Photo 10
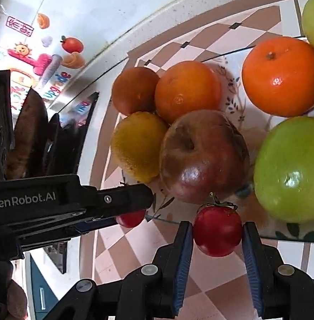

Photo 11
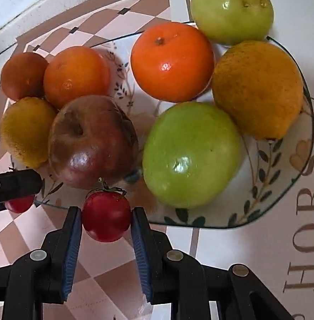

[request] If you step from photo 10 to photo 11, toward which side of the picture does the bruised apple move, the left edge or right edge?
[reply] Left edge.
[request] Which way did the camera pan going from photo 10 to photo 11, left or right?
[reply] Right.
